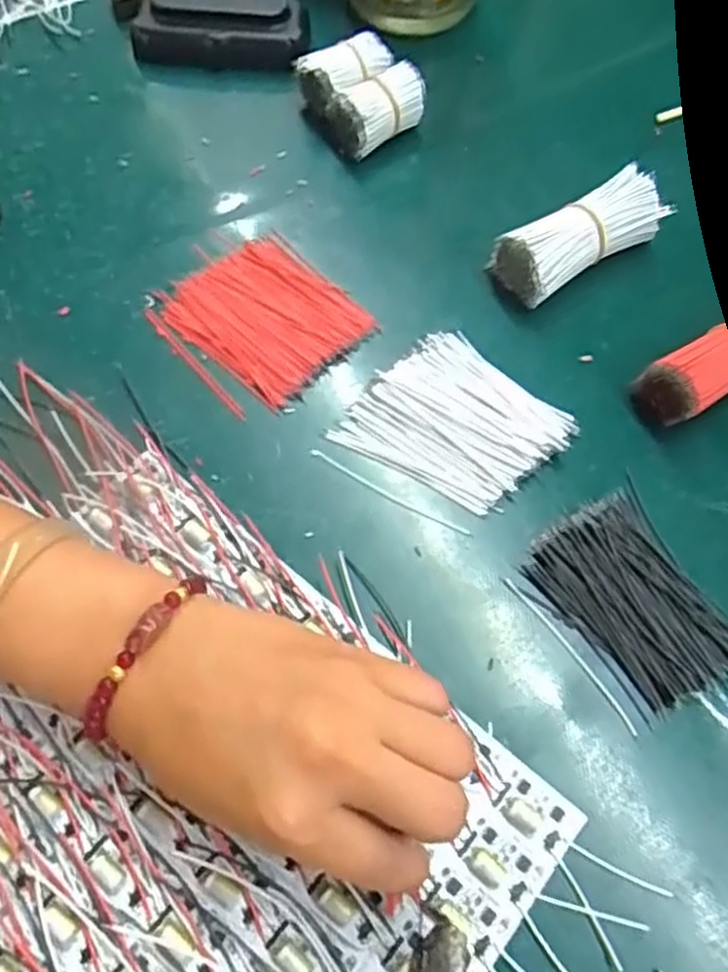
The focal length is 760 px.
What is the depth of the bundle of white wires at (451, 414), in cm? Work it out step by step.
Edge pixels: (372, 377), (519, 485)
True size ≈ 8.6 cm
Size in pixels = sqrt((519 - 372)^2 + (485 - 377)^2) = 182 px
Distance from the camera = focal length * true size / size in pixels = 760 * 8.6 / 182 = 35.9 cm
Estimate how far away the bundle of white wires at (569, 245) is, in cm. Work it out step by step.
Edge pixels: (496, 281), (657, 186)
True size ≈ 9.8 cm
Size in pixels = sqrt((657 - 496)^2 + (281 - 186)^2) = 187 px
Distance from the camera = focal length * true size / size in pixels = 760 * 9.8 / 187 = 39.8 cm
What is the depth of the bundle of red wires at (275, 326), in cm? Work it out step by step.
Edge pixels: (202, 381), (326, 277)
True size ≈ 8.2 cm
Size in pixels = sqrt((326 - 202)^2 + (381 - 277)^2) = 162 px
Distance from the camera = focal length * true size / size in pixels = 760 * 8.2 / 162 = 38.5 cm
